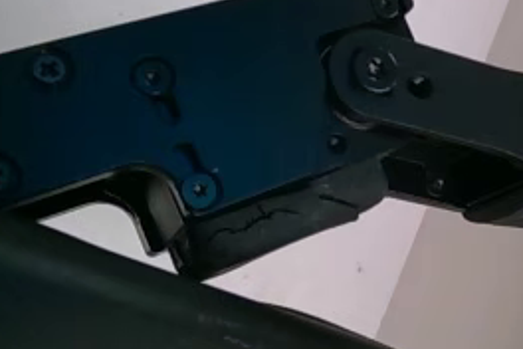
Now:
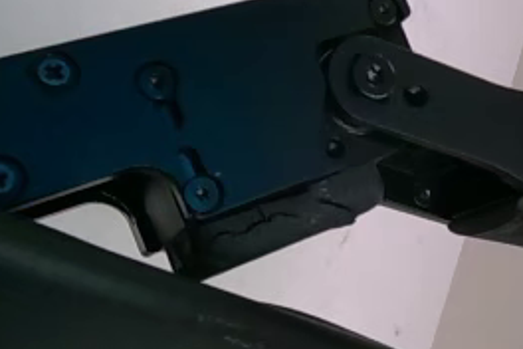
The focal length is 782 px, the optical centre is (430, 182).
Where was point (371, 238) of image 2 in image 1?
hidden
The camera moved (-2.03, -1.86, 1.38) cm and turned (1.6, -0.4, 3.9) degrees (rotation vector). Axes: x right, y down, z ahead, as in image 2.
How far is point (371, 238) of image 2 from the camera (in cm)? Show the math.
Same point in image 1: hidden, so can't triangulate
Depth ≈ 52.1 cm
